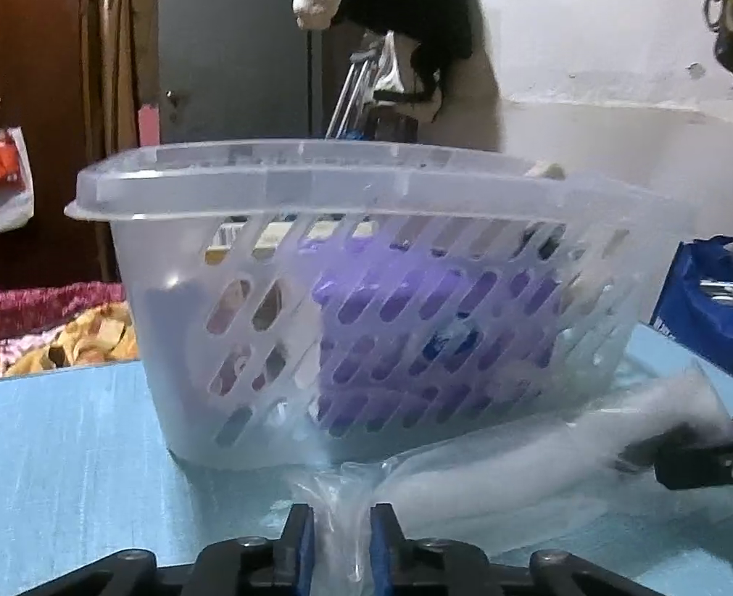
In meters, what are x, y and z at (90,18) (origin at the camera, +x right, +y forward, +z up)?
(-1.148, 1.906, 1.275)

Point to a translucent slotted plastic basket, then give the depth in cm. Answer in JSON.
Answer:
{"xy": [377, 301], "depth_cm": 20.9}

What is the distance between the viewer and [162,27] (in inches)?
84.84

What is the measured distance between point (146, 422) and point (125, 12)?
2.606m

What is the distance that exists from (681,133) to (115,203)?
0.901 m

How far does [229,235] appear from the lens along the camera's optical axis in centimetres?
18.4

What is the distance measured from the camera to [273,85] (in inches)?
97.40

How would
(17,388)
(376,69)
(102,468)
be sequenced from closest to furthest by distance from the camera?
(102,468), (17,388), (376,69)

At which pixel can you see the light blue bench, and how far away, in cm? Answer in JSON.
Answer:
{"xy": [0, 475], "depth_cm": 20.3}

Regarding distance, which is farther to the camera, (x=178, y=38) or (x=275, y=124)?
(x=275, y=124)

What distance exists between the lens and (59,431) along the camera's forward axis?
0.240 metres

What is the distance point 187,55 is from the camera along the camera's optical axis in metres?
2.251

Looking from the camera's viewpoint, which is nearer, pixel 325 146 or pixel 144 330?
pixel 144 330

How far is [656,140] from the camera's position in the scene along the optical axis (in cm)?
82.7

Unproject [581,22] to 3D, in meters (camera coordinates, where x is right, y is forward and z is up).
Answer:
(0.433, 0.939, 0.578)

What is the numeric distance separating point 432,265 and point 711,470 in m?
0.134

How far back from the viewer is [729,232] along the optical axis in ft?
2.326

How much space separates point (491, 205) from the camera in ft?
0.623

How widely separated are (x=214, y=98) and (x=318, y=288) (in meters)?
2.474

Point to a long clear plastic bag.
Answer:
(515, 468)
